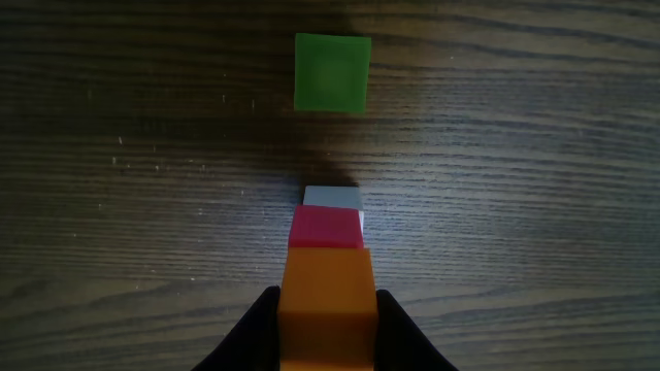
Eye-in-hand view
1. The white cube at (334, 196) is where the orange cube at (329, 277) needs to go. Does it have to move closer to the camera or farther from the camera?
farther
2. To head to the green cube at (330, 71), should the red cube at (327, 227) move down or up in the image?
up
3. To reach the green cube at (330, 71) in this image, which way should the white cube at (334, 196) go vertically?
up
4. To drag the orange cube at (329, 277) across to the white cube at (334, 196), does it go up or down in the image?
up
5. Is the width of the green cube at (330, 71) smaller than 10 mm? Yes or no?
no
